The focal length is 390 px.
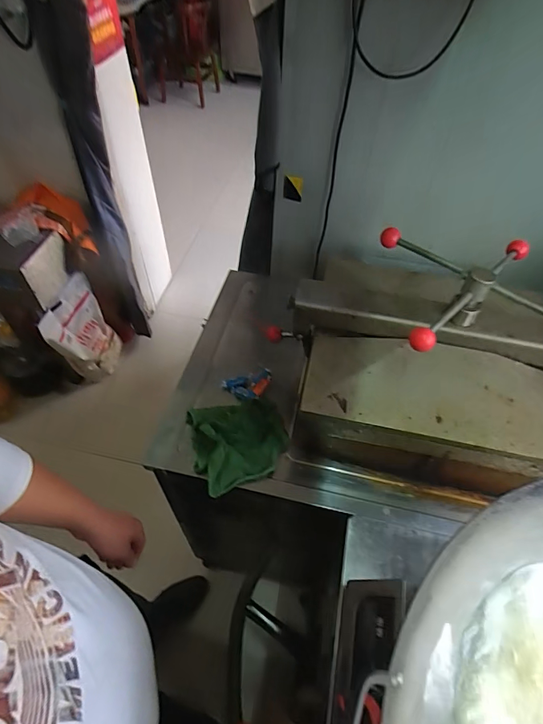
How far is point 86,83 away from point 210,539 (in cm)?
138.5

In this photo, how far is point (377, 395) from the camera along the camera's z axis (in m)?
0.619

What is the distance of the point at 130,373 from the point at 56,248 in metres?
0.675

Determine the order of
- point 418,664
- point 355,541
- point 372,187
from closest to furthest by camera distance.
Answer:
1. point 418,664
2. point 355,541
3. point 372,187

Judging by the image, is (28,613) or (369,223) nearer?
(28,613)

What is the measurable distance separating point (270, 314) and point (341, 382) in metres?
0.510

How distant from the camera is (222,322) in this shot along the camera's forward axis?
3.665 feet

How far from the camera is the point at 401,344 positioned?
0.661 m

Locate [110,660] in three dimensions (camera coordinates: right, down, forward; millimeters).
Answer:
(-137, 253, 332)

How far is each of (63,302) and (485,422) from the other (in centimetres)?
154.8

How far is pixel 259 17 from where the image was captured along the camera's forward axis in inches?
34.75

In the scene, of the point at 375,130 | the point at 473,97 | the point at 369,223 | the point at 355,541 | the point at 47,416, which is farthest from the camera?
the point at 47,416

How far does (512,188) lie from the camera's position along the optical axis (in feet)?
3.360

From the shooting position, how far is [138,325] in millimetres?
1947

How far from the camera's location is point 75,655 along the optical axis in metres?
0.296

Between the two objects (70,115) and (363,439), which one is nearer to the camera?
(363,439)

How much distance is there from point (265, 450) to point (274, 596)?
2.695 feet

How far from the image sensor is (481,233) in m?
1.150

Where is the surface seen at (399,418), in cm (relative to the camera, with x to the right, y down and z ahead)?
(19.6, 8.7, 60.0)

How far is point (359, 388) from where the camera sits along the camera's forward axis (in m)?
0.622

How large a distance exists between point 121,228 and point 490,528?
1626mm

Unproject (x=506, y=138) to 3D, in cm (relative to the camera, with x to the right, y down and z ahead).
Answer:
(53.8, -51.3, 89.8)
